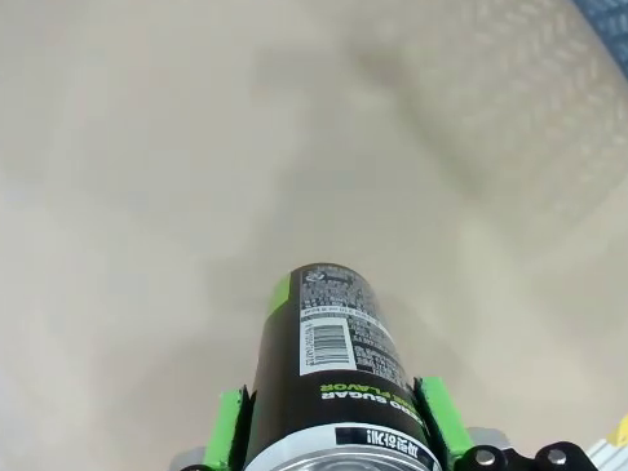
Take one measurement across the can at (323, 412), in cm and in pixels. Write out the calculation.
Real span ~ 4.4 cm
Edges: (253, 412), (418, 412)
Span in the image = 418 - 253 = 165 px
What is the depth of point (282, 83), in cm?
24.4
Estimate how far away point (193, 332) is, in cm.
27.5
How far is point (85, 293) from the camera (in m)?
0.267
